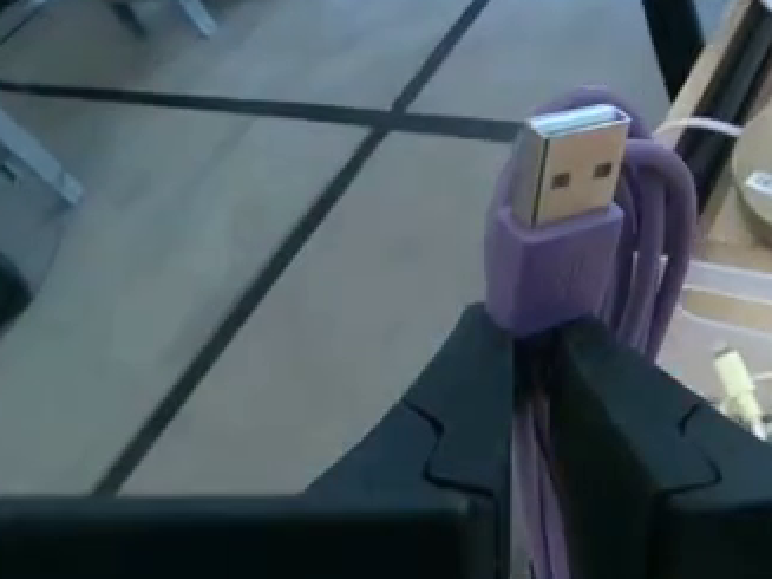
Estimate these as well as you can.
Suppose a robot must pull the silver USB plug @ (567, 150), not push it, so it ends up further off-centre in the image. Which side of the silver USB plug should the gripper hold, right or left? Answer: Right.
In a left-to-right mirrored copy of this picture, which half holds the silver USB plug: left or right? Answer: Left.
